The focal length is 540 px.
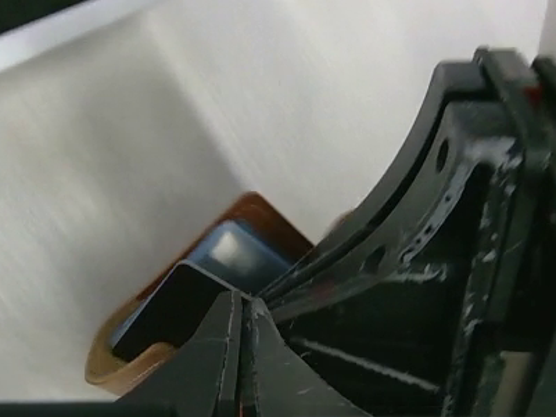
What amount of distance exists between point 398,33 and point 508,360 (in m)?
0.21

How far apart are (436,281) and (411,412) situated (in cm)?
5.3

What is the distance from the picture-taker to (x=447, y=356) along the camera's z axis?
0.471 ft

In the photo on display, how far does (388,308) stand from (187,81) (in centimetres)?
12.7

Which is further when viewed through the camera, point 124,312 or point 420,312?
point 124,312

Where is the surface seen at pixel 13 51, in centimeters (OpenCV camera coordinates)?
(-7.3, -4.3, 14.7)

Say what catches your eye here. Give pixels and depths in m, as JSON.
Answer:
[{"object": "card holder", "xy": [103, 366], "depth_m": 0.180}]

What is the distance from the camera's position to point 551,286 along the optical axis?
118 mm

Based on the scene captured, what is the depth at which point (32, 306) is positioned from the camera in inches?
7.10

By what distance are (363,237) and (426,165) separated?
0.104 feet

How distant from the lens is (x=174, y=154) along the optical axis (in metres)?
0.22

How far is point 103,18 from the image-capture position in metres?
0.16

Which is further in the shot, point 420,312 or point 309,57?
point 309,57

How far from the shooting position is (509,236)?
118mm

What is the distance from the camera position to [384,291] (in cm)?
14.9

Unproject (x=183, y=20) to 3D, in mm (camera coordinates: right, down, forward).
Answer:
(-39, -77, 225)

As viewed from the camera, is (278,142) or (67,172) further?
(278,142)

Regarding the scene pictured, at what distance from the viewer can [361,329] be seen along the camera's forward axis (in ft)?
0.53
